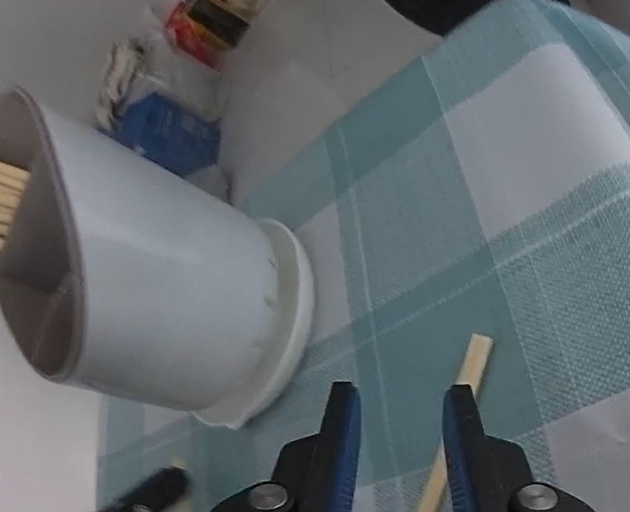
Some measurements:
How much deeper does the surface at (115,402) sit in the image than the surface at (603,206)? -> Roughly 251 mm farther from the camera.
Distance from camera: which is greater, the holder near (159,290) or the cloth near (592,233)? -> The holder is farther.
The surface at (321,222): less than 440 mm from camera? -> Yep.
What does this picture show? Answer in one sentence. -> A black two-fingered gripper is over a table with a green and white checked tablecloth, near a thin wooden stick and a white divided container with more sticks in it.
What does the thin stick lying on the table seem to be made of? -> Light-coloured wood or bamboo
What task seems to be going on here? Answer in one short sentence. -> The gripper seems to be picking up a wooden stick from the table, perhaps to put it in the white container.
